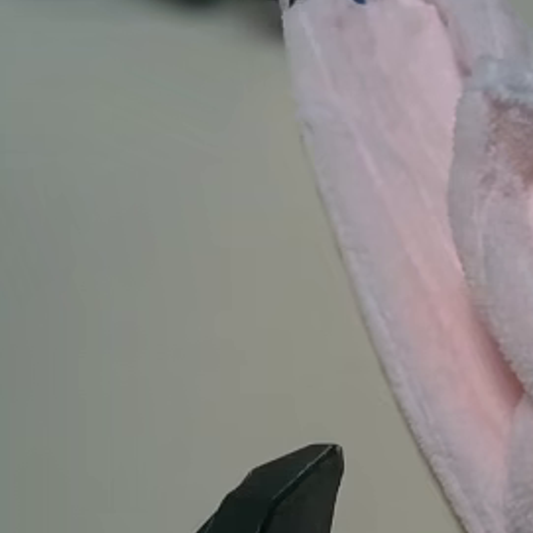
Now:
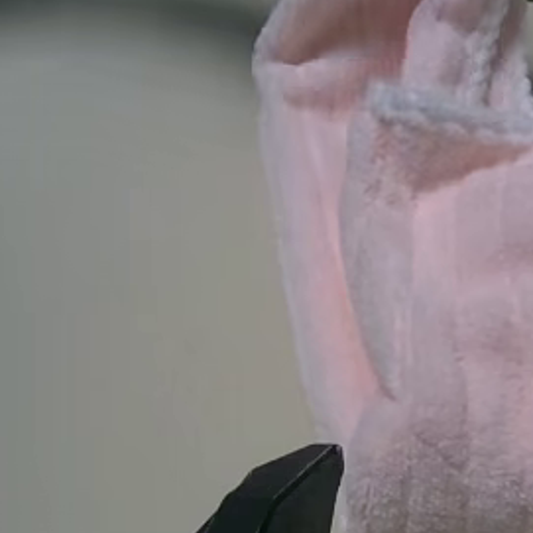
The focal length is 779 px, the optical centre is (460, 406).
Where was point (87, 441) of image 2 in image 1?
[127, 361]
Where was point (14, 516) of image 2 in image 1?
[61, 427]
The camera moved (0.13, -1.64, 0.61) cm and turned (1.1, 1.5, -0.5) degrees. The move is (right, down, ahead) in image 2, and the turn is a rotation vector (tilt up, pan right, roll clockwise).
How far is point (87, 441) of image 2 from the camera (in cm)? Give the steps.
Same point in image 1: (127, 361)
Lens distortion: small
Corrected for the turn = (127, 361) rotated by (-1.1, -1.5, 0.5) degrees = (103, 373)
Parallax in y = 373 - 441 = -68 px
Pixels from centre = 373 - 406 = -33 px
Depth = (focal length · move down - pixels from centre · move ahead) / parallax = (779 · (-1.64) - (-33) · 0.61) / (-68) = (-1277.56 - (-20.13)) / (-68) = -1257.43 / (-68) = 18.5 cm
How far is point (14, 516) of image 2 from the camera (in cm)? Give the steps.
Same point in image 1: (61, 427)
Lens distortion: small
Corrected for the turn = (61, 427) rotated by (-1.1, -1.5, 0.5) degrees = (34, 439)
Parallax in y = 439 - 516 = -77 px
Pixels from centre = 439 - 406 = 33 px
Depth = (focal length · move down - pixels from centre · move ahead) / parallax = (779 · (-1.64) - 33 · 0.61) / (-77) = (-1277.56 - 20.13) / (-77) = -1297.69 / (-77) = 16.9 cm
